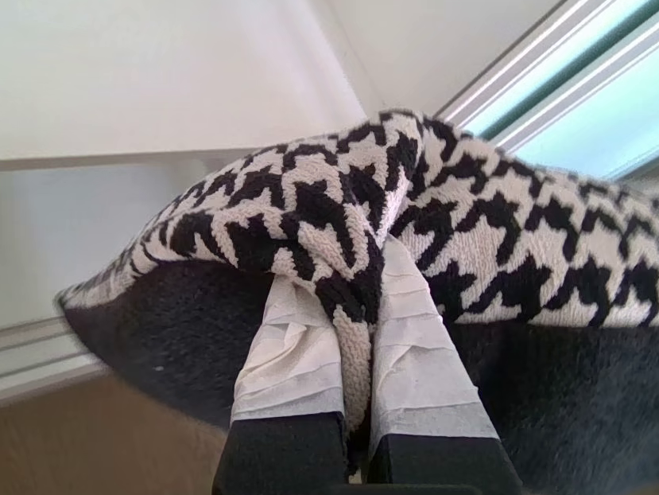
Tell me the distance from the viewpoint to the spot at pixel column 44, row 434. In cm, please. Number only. 80.4
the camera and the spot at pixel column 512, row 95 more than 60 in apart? No.
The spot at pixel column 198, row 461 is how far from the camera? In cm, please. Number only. 93.4
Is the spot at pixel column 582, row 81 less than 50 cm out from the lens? No.
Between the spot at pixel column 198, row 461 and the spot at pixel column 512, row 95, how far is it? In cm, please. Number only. 79.8
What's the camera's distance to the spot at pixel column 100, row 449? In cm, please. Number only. 84.3
